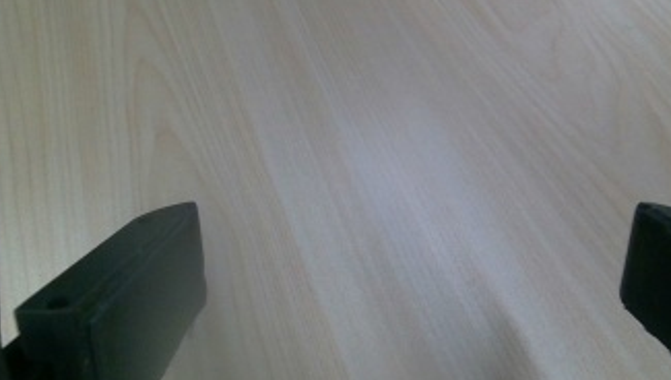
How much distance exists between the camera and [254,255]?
16.7cm

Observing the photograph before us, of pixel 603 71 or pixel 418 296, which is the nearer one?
pixel 418 296

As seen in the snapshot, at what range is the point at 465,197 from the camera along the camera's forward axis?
0.166 m

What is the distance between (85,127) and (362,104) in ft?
0.393

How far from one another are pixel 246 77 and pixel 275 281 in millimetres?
95

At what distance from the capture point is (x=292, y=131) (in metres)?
0.189

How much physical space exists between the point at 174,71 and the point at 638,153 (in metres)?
0.200

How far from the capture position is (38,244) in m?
0.179

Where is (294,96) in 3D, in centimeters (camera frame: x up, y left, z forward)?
(4.1, 1.7, 19.6)

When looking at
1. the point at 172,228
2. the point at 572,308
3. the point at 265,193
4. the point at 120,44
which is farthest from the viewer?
the point at 120,44

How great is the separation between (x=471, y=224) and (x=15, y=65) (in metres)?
0.221

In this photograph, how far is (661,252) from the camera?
80 millimetres

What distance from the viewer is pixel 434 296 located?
5.97 inches

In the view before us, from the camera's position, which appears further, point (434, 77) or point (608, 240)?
point (434, 77)

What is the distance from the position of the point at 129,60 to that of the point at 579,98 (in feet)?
0.661

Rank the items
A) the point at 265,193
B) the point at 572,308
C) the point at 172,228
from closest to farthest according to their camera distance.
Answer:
1. the point at 172,228
2. the point at 572,308
3. the point at 265,193

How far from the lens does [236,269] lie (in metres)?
0.165

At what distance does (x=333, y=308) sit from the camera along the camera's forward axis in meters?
0.155

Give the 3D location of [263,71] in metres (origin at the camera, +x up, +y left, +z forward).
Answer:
(0.053, 0.032, 0.204)

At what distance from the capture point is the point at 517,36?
0.642 feet

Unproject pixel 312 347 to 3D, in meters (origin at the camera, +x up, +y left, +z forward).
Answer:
(-0.052, 0.007, 0.150)

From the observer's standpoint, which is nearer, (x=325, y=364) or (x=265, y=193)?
(x=325, y=364)

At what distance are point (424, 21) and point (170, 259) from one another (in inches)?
6.66
